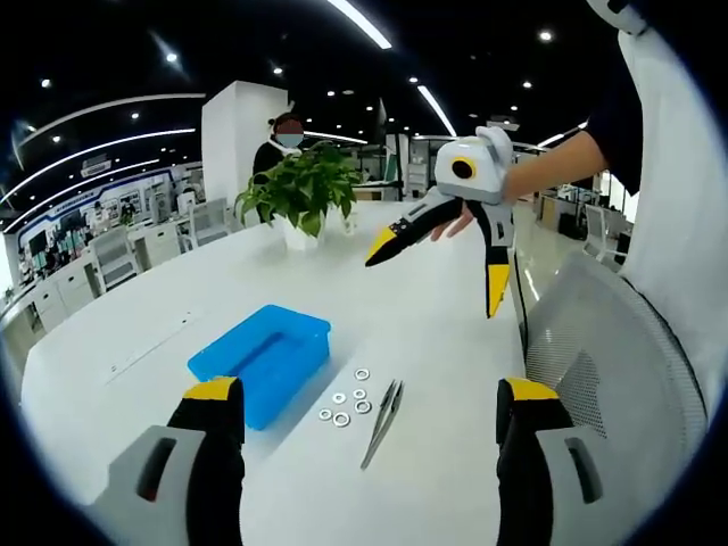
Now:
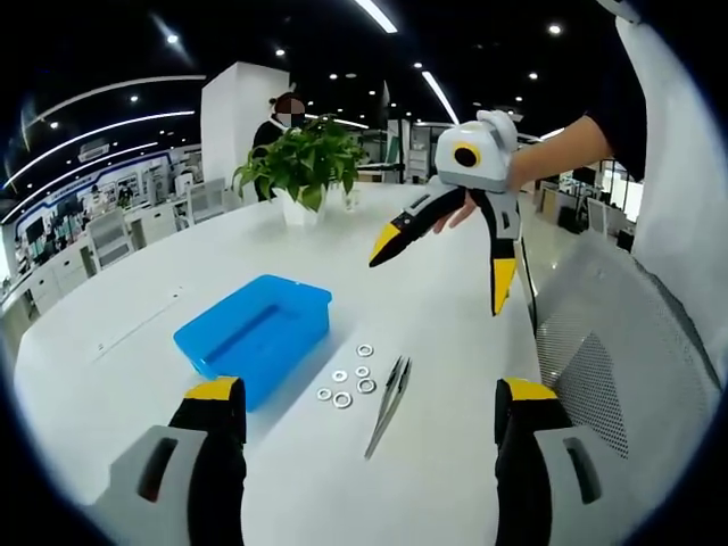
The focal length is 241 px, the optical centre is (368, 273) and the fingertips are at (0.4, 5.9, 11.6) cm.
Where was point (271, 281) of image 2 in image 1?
[275, 311]
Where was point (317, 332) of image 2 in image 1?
[319, 359]
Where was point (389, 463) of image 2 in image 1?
[385, 474]
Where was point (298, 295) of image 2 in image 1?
[300, 324]
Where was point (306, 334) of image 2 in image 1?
[308, 361]
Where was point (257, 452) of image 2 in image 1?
[266, 465]
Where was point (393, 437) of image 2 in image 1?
[388, 451]
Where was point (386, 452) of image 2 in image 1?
[381, 464]
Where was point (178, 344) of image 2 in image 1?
[192, 371]
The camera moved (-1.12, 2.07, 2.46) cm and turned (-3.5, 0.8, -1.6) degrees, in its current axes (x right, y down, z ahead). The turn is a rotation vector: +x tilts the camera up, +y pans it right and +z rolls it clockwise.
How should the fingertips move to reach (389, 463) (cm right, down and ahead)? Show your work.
Same point in image 1: (385, 474)
Lens distortion: too large to triangulate
Estimated depth ≈ 14.8 cm
Right of the camera ≈ 1.7 cm
Down from the camera ≈ 15.2 cm
From the fingertips = (right, down, depth) − fingertips = (1.7, 15.2, 14.8) − (0.4, 5.9, 11.6) = (1.3, 9.3, 3.2) cm
Between the fingers? no
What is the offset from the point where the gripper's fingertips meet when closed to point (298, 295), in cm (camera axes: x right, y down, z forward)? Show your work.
Same point in image 1: (300, 324)
Lens distortion: too large to triangulate
Estimated depth ≈ 30.5 cm
Right of the camera ≈ -9.2 cm
Down from the camera ≈ 2.8 cm
From the fingertips = (right, down, depth) − fingertips = (-9.2, 2.8, 30.5) − (0.4, 5.9, 11.6) = (-9.6, -3.1, 18.9) cm
Between the fingers? no
